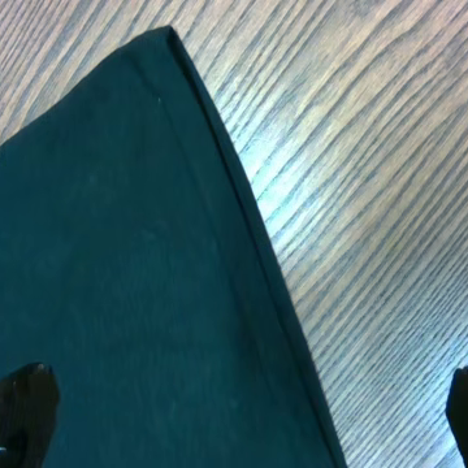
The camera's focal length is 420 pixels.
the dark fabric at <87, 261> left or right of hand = left
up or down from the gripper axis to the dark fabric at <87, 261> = down
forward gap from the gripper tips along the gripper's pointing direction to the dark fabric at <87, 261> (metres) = 0.124
